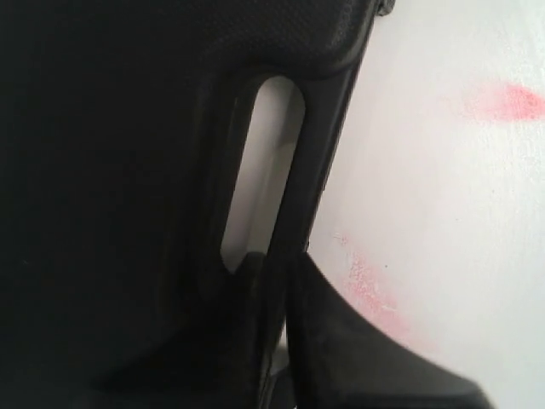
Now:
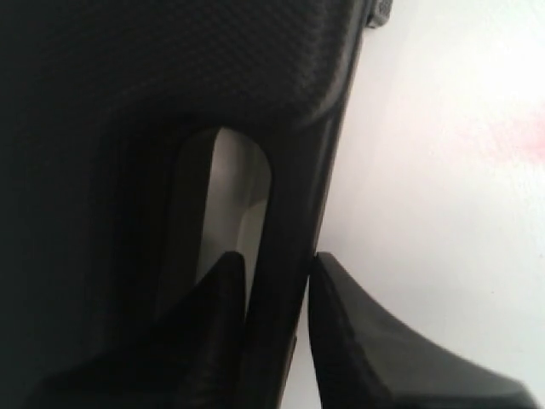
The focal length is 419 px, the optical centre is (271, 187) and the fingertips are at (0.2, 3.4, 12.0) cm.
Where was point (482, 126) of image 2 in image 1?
[455, 93]
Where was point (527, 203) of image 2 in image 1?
[484, 151]
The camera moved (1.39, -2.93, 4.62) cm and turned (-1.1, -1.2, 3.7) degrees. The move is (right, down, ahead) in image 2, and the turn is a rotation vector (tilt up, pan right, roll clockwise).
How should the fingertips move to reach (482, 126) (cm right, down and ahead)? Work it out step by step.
Match in image 1: (455, 93)
Lens distortion: small
With the camera's turn undone = (455, 93) rotated by (1.1, 1.2, -3.7) degrees = (460, 71)
Disparity in y = 71 - 126 = -55 px
Pixels from centre = 71 - 187 = -116 px
Depth = (focal length · move down - pixels from centre · move ahead) / disparity = (419 · (-2.93) - (-116) · 4.62) / (-55) = (-1227.67 - (-535.92)) / (-55) = -691.75 / (-55) = 12.6 cm
Right of the camera = (x - centre x) · depth / focal length = (482 - 271) · 12.6 / 419 = 6.3 cm
Down from the camera = (y - centre y) · depth / focal length = (126 - 187) · 12.6 / 419 = -1.8 cm
From the fingertips = (right, down, depth) - fingertips = (6.3, -1.8, 12.6) - (0.2, 3.4, 12.0) = (6.1, -5.2, 0.6) cm
Would closing now pinch that exact spot? no
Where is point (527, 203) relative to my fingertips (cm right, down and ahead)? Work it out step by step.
Match in image 1: (484, 151)
Lens distortion: small
With the camera's turn undone = (484, 151) rotated by (1.1, 1.2, -3.7) degrees = (493, 128)
Disparity in y = 128 - 203 = -75 px
Pixels from centre = 128 - 187 = -59 px
Depth = (focal length · move down - pixels from centre · move ahead) / disparity = (419 · (-2.93) - (-59) · 4.62) / (-75) = (-1227.67 - (-272.58)) / (-75) = -955.09 / (-75) = 12.7 cm
Right of the camera = (x - centre x) · depth / focal length = (527 - 271) · 12.7 / 419 = 7.8 cm
Down from the camera = (y - centre y) · depth / focal length = (203 - 187) · 12.7 / 419 = 0.5 cm
From the fingertips = (right, down, depth) - fingertips = (7.8, 0.5, 12.7) - (0.2, 3.4, 12.0) = (7.6, -2.9, 0.7) cm
Would closing now pinch that exact spot? no
